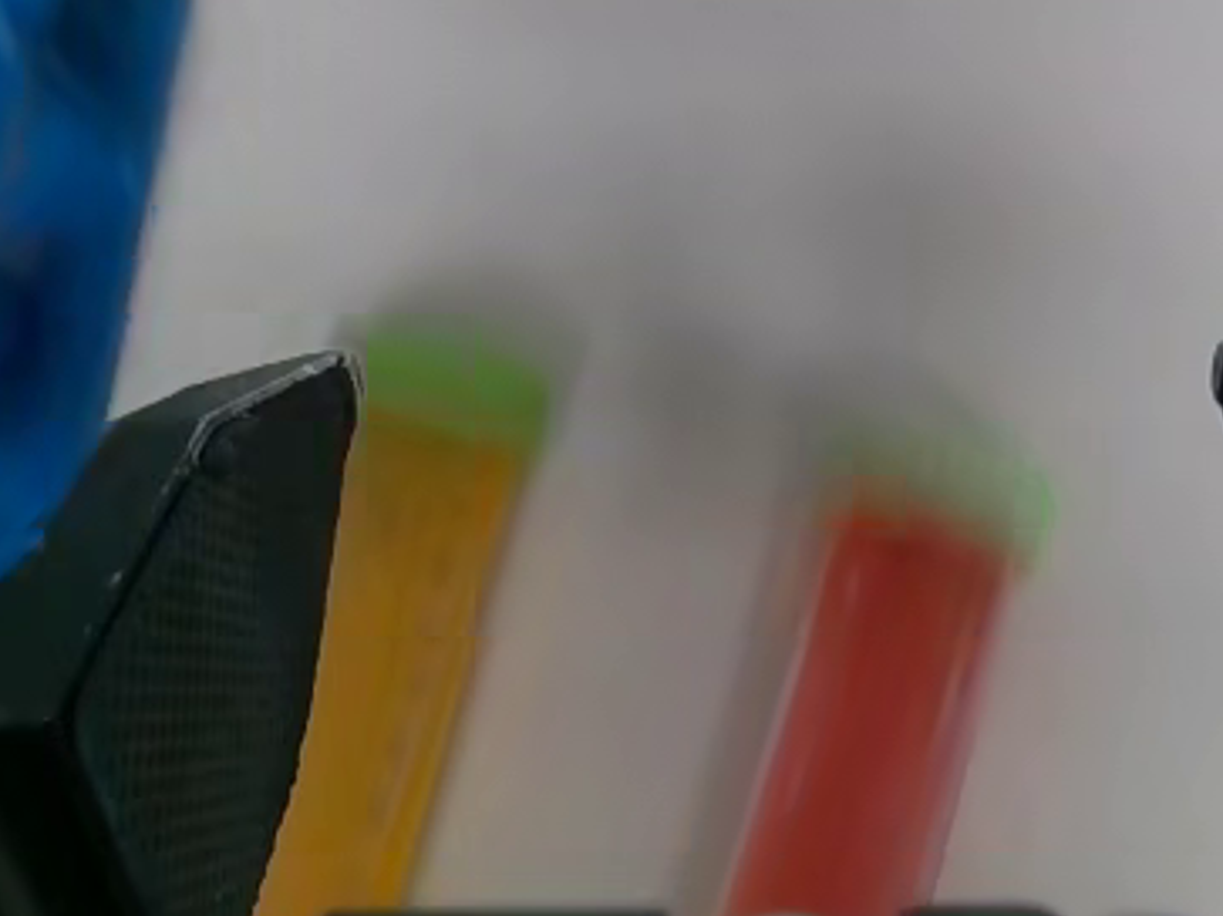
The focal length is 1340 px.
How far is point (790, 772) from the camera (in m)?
0.18
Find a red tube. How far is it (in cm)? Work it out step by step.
Pixel: (867, 762)
Opposite edges: (782, 708), (964, 758)
Size in pixels = √((964 - 782)² + (758 - 708)²) = 189 px
Physical size ≈ 2.5 cm
Distance from the camera = focal length · physical size / size in pixels = 1340 · 2.5 / 189 = 17.7 cm
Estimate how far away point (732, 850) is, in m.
0.19
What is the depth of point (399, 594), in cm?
18.4
